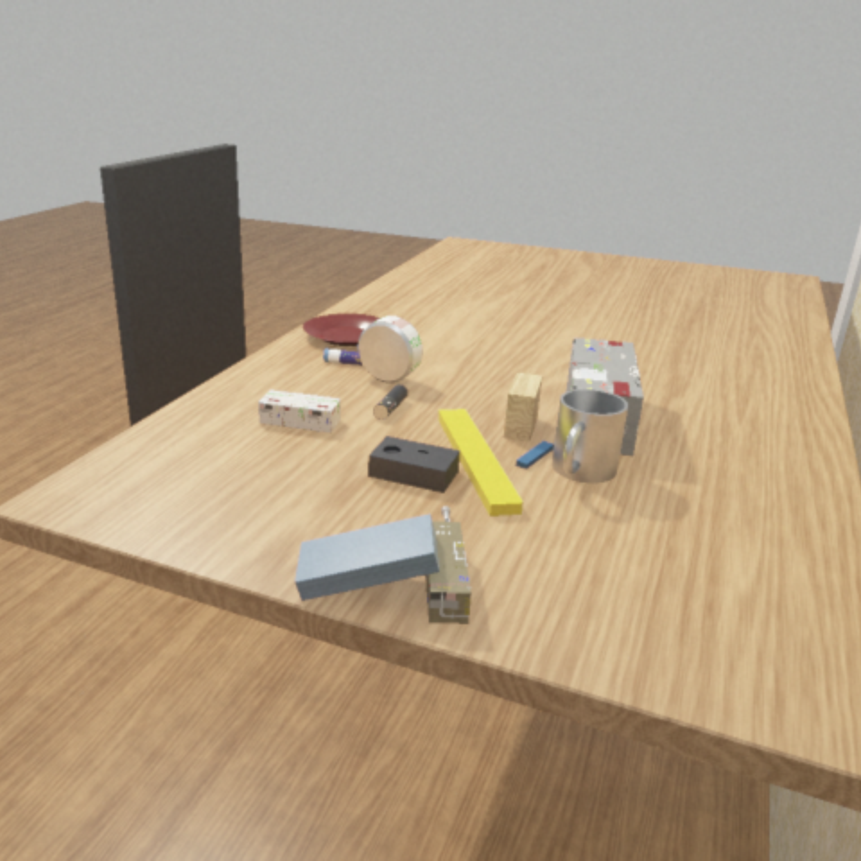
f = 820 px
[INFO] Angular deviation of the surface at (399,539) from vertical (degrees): 74
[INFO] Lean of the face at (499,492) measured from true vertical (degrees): 90
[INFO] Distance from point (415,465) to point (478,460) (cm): 7.9
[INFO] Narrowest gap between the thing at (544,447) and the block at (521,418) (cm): 1.6
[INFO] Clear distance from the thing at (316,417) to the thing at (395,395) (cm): 3.9
